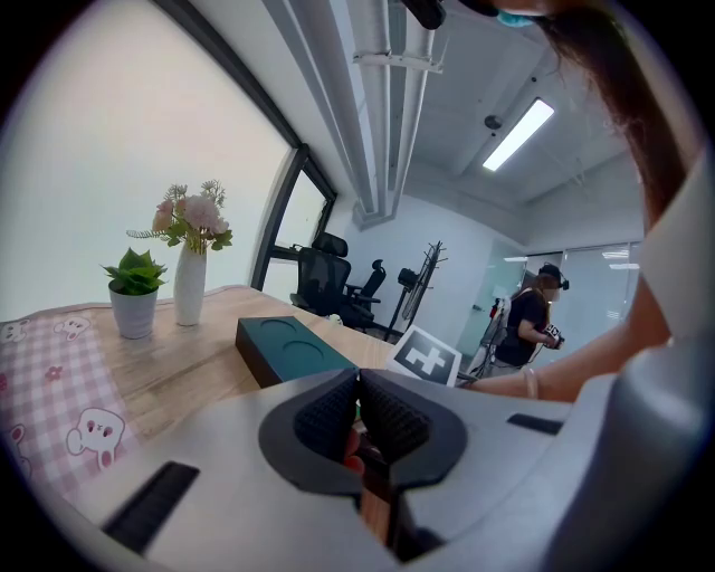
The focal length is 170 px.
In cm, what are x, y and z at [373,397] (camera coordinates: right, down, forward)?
(0.9, 6.6, 8.9)

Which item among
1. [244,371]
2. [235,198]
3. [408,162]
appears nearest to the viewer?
[244,371]

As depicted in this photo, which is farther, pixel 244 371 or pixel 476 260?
pixel 476 260

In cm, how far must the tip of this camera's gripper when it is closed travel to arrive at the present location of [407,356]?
5.0

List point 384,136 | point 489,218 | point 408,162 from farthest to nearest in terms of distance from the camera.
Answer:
point 489,218 > point 408,162 > point 384,136

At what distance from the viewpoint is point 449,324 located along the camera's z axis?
289.8 centimetres

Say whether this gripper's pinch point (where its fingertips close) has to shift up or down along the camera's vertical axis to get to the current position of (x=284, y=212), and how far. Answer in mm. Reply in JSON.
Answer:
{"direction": "up", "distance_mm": 652}

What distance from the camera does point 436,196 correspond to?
2.772 m

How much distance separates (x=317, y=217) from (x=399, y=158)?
114.2cm

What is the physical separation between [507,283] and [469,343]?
4.690ft

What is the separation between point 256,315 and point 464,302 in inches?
129.73

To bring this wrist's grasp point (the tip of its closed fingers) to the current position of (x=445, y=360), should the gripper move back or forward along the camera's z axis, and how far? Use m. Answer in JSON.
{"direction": "forward", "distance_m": 0.035}

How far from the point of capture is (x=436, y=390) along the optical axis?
73 millimetres

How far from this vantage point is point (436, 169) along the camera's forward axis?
272.0cm

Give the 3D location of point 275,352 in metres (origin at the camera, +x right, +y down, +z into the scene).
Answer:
(-0.147, 0.118, 0.273)

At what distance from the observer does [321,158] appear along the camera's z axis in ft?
4.086

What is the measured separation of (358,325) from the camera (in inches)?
66.29

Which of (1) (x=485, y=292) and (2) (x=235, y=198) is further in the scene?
(1) (x=485, y=292)

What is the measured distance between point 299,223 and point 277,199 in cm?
48.2

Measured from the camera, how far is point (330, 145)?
1040 mm

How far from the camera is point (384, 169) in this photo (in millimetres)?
1503

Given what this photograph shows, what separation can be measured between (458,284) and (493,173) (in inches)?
89.26

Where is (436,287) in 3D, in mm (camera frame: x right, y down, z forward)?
(1421, 16, 2886)

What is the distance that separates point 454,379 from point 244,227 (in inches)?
52.18

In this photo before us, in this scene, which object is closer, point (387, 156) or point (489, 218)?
point (387, 156)

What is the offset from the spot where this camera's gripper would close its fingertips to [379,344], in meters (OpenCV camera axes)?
(0.076, 0.173, 0.525)

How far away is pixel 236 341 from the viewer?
326mm
